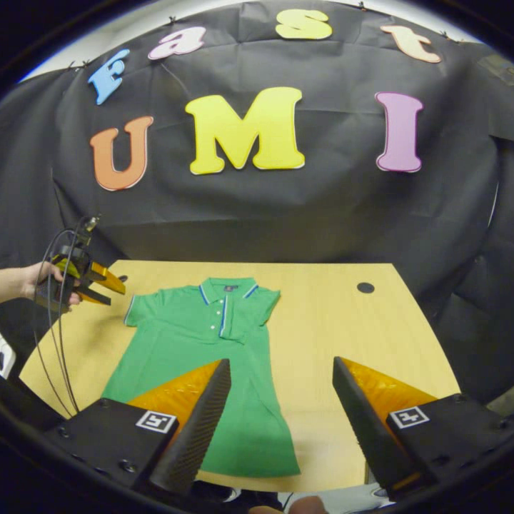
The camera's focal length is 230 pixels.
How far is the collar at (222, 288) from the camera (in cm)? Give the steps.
Actual span: about 16.6 cm
Edges: (201, 292), (256, 283)
Span in pixels = sqrt((256 - 201)^2 + (292 - 283)^2) = 56 px
Depth = focal length * actual span / span in pixels = 230 * 16.6 / 56 = 68.2 cm
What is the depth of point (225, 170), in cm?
62.0
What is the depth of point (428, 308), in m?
0.819
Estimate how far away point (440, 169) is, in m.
0.516
